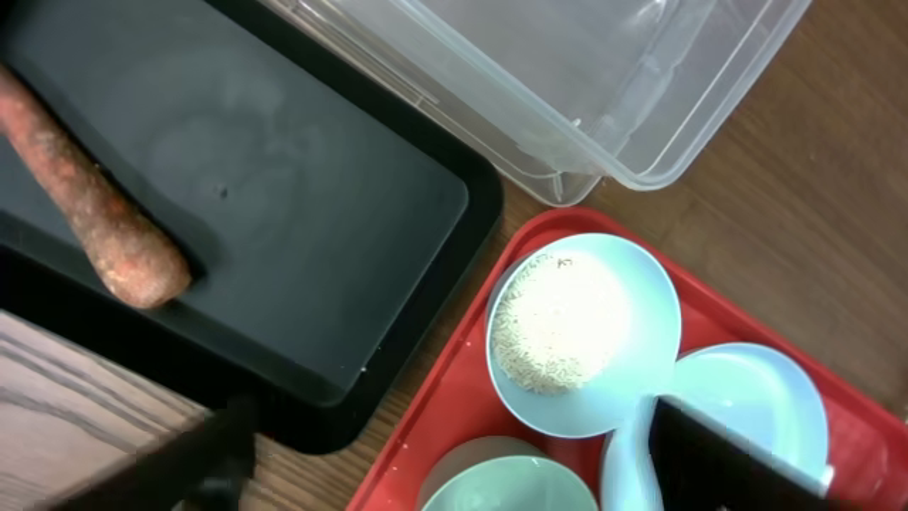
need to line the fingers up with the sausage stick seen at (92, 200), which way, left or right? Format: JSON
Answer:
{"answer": "left"}
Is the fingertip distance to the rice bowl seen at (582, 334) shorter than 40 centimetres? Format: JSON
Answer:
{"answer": true}
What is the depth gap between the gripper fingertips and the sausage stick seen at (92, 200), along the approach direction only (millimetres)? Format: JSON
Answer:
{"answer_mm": 142}
